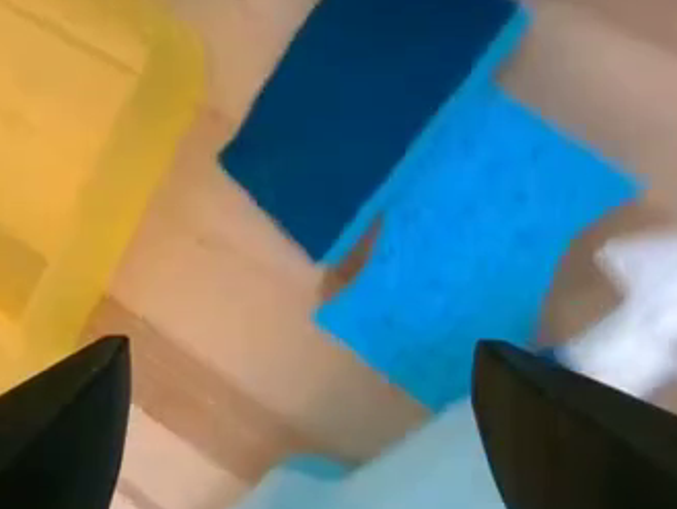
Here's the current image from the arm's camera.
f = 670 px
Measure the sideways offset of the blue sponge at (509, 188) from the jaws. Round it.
Right by 3 in
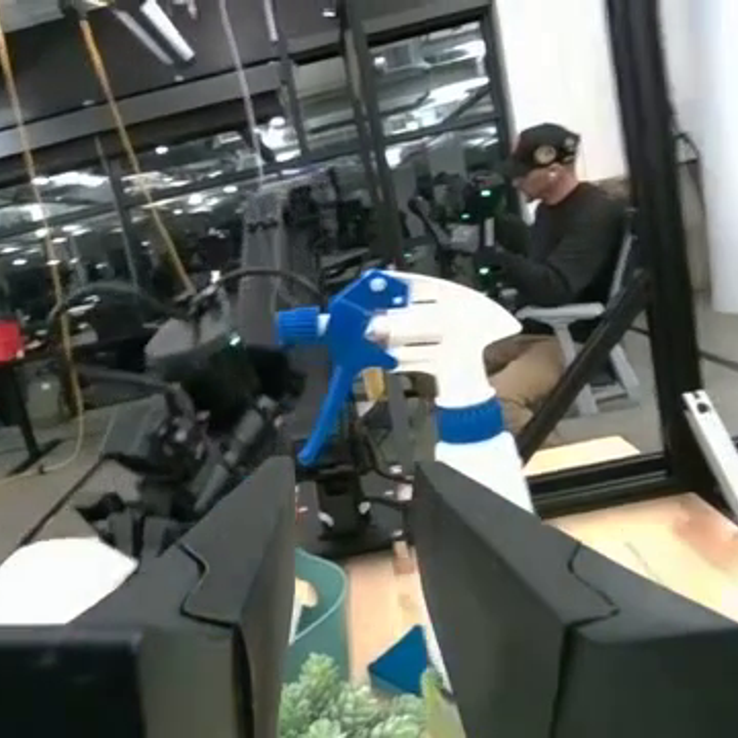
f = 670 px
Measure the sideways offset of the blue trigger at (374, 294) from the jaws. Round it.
Right by 1 in
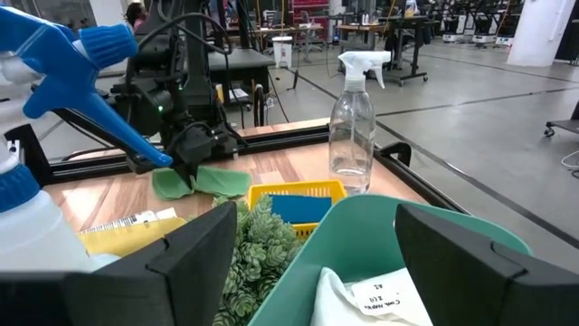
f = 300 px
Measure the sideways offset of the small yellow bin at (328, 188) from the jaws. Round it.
Right by 2 in
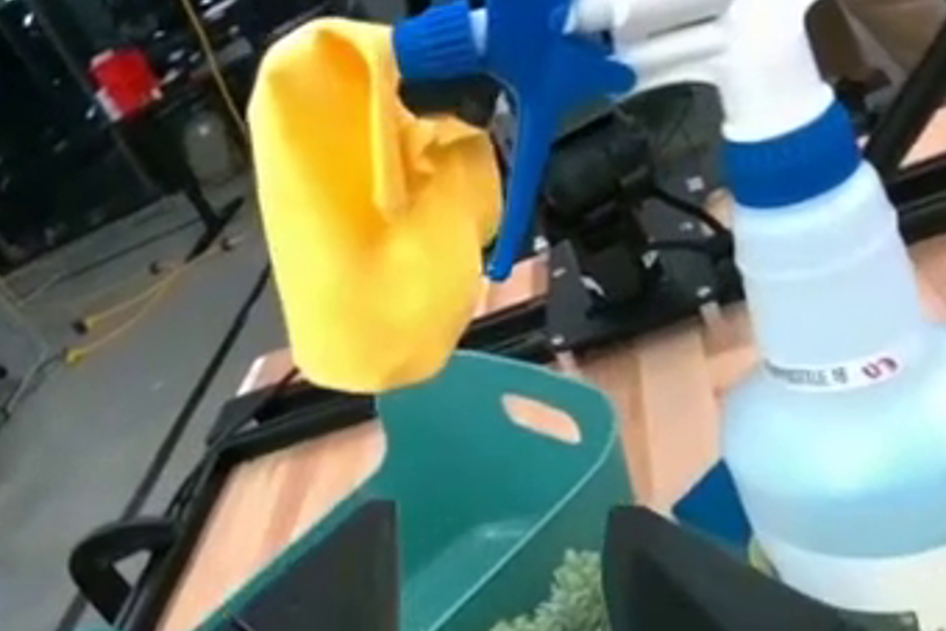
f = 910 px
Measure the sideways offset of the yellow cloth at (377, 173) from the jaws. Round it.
Left by 1 in
